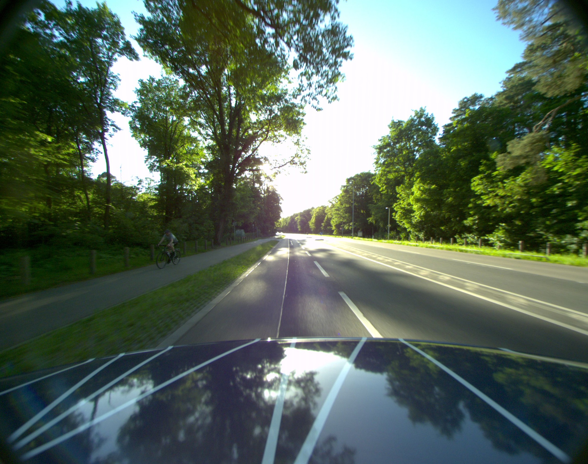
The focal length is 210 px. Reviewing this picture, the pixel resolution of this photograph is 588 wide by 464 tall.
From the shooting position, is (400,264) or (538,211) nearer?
(400,264)

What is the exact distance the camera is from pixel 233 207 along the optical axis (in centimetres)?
2056

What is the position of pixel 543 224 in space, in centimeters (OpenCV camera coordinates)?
(1554, -61, 1291)

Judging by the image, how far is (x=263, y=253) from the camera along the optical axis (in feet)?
54.4

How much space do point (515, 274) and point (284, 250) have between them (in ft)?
49.1

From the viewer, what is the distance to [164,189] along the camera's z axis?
26.7 metres

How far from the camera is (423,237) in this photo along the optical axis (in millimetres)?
26848

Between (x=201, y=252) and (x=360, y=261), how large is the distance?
38.4 feet

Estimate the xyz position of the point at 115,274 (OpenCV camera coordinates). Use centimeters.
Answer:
(-686, 153, 788)

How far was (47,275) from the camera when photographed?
265 inches

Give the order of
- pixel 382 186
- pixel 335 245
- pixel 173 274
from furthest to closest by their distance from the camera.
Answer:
pixel 382 186
pixel 335 245
pixel 173 274

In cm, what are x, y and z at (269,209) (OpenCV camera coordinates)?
(-905, -877, 7268)

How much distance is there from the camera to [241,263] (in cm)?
1099

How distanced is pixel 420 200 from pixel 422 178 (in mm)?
2993

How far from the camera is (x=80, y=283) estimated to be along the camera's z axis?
6.53m

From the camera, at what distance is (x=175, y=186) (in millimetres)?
27893

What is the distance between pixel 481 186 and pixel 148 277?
78.3 ft

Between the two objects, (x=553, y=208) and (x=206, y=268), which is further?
(x=553, y=208)

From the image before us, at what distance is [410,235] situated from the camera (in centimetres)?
3205

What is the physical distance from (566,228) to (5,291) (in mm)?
23831

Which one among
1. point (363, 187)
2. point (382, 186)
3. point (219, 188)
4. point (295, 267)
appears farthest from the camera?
point (363, 187)

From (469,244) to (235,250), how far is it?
21817mm
